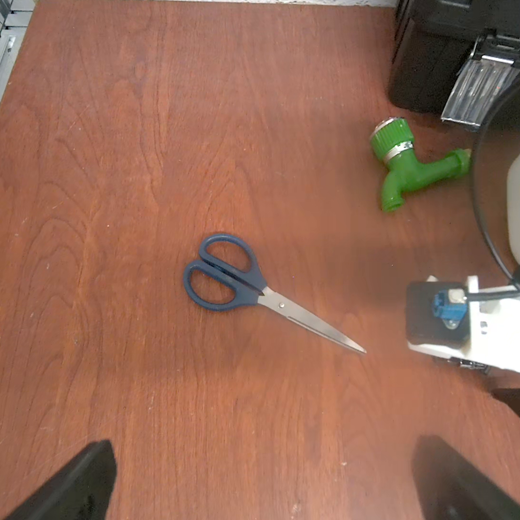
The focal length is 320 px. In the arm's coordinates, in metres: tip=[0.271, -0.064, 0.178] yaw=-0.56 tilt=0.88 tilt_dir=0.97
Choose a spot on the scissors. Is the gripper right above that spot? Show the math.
Scissors: at (247, 283)
Spot straight below the gripper: (258, 427)
Gap right in the picture ~ -0.012 m
Gap up in the picture ~ 0.107 m
Picture right, in the arm's axes = (cos(yaw), sin(yaw)) = (cos(-0.56), sin(-0.56)) = (0.847, -0.531)
Picture up, in the arm's axes = (-sin(yaw), cos(yaw)) = (0.531, 0.847)
Move = gap right * picture right + gap up * picture up = -0.012 * (0.847, -0.531) + 0.107 * (0.531, 0.847) = (0.047, 0.097) m
Target = tip + move = (0.271, -0.064) + (0.047, 0.097) = (0.318, 0.033) m
Distance to move = sqrt(0.047**2 + 0.097**2) = 0.108 m
Lined up (within 0.02 m)? 0.108 >= 0.02, so no
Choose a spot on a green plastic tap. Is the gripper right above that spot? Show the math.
Green plastic tap: at (412, 173)
Spot straight below the gripper: (258, 427)
Gap right in the picture ~ 0.147 m
Gap up in the picture ~ 0.209 m
Picture right, in the arm's axes = (cos(yaw), sin(yaw)) = (cos(-0.56), sin(-0.56)) = (0.847, -0.531)
Picture up, in the arm's axes = (-sin(yaw), cos(yaw)) = (0.531, 0.847)
Move = gap right * picture right + gap up * picture up = 0.147 * (0.847, -0.531) + 0.209 * (0.531, 0.847) = (0.235, 0.099) m
Target = tip + move = (0.271, -0.064) + (0.235, 0.099) = (0.506, 0.035) m
Distance to move = sqrt(0.235**2 + 0.099**2) = 0.255 m
Lined up (within 0.02 m)? 0.255 >= 0.02, so no
